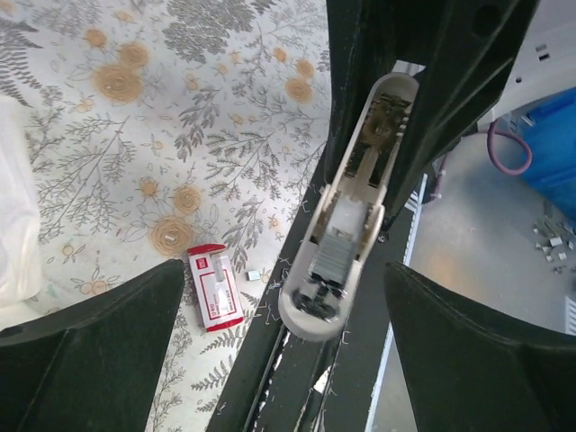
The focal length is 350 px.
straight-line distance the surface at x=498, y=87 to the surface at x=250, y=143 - 292mm
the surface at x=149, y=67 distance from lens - 381mm
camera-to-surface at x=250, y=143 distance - 410mm
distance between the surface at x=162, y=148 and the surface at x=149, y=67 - 97mm
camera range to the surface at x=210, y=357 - 324mm
